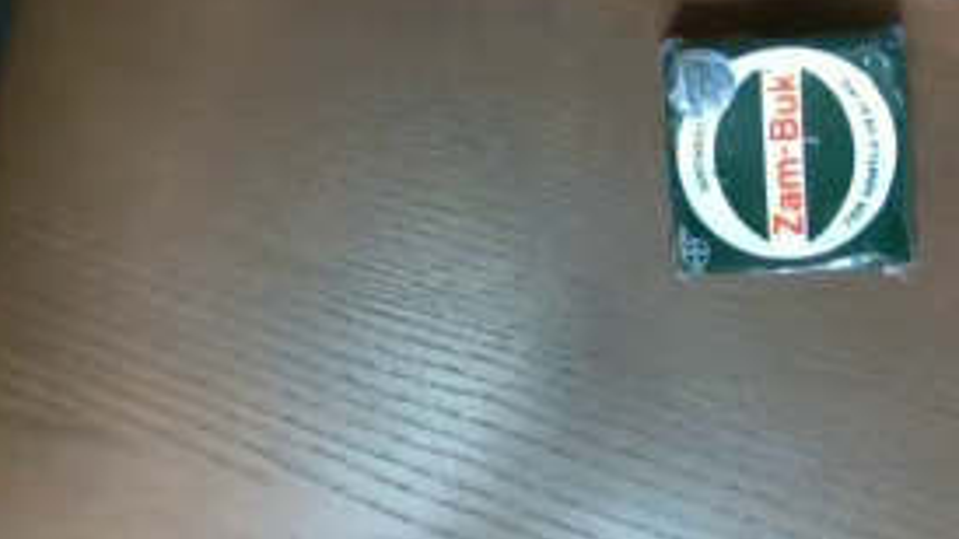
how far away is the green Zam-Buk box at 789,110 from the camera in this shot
29.3 cm, roughly.

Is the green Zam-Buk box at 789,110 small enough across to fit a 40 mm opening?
no

